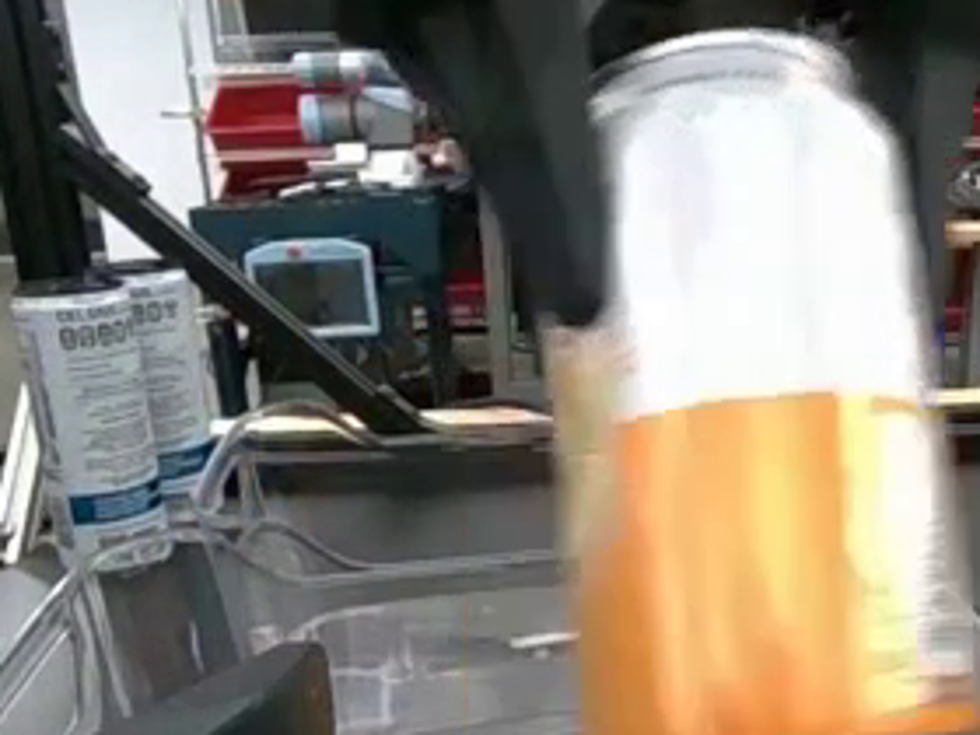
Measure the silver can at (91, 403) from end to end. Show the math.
Actual size ≈ 13.4 cm
Edges: (66, 280), (119, 541)
Apparent size = √((119 - 66)² + (541 - 280)²) = 266 px
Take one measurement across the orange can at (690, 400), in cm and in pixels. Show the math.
Actual size ≈ 5.8 cm
Edges: (557, 413), (929, 378)
Apparent size = √((929 - 557)² + (413 - 378)²) = 374 px
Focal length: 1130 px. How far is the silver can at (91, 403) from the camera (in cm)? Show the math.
Distance from the camera = focal length × actual size / apparent size = 1130 × 13.4 / 266 = 56.9 cm
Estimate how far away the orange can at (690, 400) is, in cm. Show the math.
Distance from the camera = focal length × actual size / apparent size = 1130 × 5.8 / 374 = 17.5 cm
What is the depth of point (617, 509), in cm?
16.9
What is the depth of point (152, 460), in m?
0.589
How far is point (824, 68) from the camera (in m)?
0.191
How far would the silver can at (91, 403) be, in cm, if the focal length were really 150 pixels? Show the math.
Distance from the camera = focal length × actual size / apparent size = 150 × 13.4 / 266 = 7.6 cm
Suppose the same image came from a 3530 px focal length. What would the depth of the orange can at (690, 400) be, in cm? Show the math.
Distance from the camera = focal length × actual size / apparent size = 3530 × 5.8 / 374 = 54.7 cm
